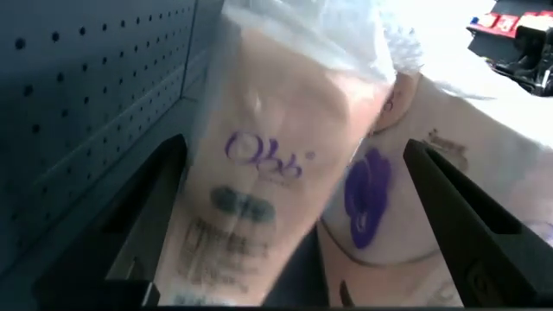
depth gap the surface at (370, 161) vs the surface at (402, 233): 38 mm
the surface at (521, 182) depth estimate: 121 mm
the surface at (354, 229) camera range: 219 mm
